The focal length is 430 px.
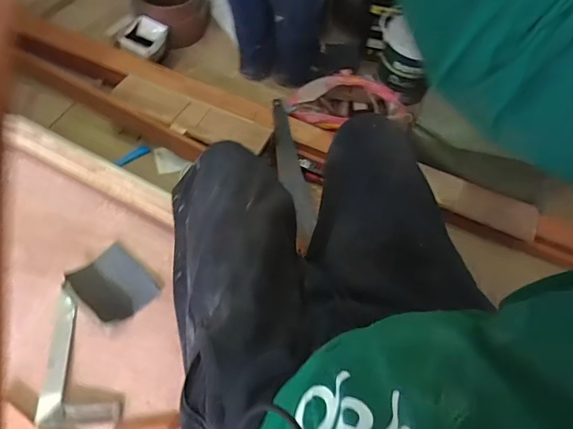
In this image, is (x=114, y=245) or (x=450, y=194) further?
(x=450, y=194)

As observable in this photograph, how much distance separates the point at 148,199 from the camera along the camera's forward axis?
0.700m

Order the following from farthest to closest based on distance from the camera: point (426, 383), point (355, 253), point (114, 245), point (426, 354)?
1. point (114, 245)
2. point (355, 253)
3. point (426, 354)
4. point (426, 383)

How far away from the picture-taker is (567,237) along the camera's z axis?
1026 millimetres

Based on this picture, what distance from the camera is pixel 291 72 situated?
1304 millimetres

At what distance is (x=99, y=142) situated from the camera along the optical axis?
4.011ft

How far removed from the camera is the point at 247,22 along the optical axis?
1.146 meters

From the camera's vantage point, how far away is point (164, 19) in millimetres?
1242

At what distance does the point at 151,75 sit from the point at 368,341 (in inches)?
42.64

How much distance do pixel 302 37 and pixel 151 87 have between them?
43.2cm

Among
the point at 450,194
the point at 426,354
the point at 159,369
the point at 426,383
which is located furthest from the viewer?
the point at 450,194

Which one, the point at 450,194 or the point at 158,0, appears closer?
the point at 450,194

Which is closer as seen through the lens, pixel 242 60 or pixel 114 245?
pixel 114 245

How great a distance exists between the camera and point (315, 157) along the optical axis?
3.840ft

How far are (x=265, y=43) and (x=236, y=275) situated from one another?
0.902 metres

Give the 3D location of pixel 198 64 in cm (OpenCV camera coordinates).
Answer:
(-27.0, -46.2, 132.8)

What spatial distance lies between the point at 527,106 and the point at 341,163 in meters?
0.349

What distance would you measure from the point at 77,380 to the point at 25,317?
0.400 feet

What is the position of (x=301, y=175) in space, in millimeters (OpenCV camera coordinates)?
(40, -107, 1160)

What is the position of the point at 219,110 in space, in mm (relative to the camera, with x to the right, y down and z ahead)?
(-180, -279, 1151)

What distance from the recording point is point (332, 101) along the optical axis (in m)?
1.274

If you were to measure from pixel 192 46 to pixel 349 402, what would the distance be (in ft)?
4.050

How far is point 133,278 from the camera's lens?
678mm
